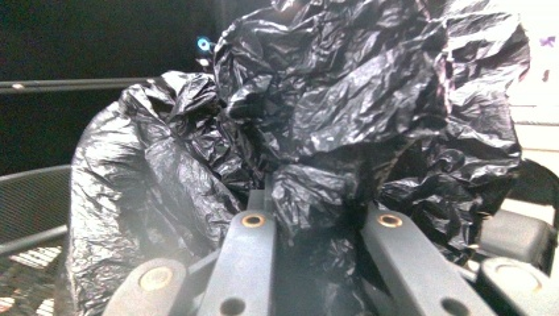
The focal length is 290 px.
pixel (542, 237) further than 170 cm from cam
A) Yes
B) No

B)

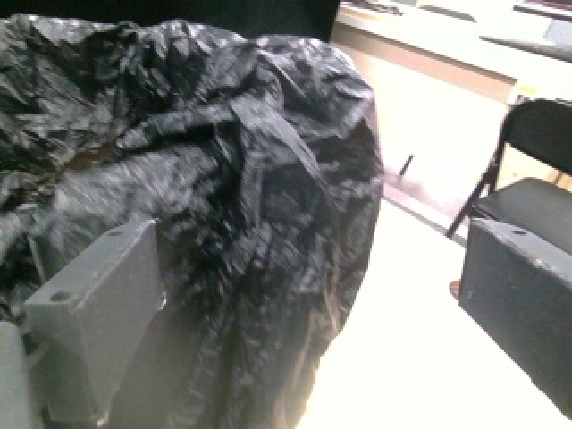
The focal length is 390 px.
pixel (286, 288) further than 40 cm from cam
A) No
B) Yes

A)

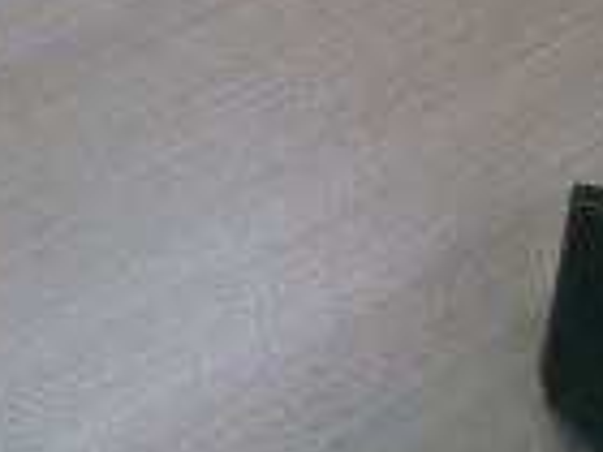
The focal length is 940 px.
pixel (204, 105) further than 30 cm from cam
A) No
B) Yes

A)

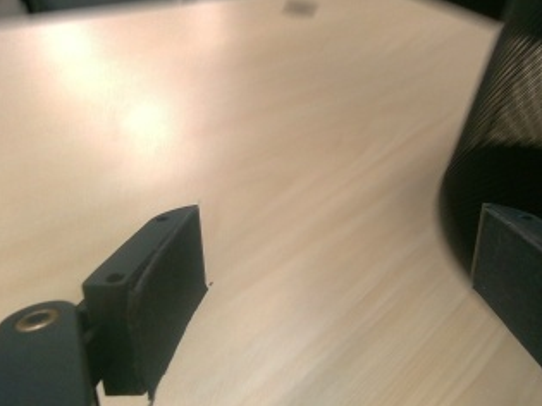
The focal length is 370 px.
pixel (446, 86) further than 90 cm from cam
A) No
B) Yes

A)

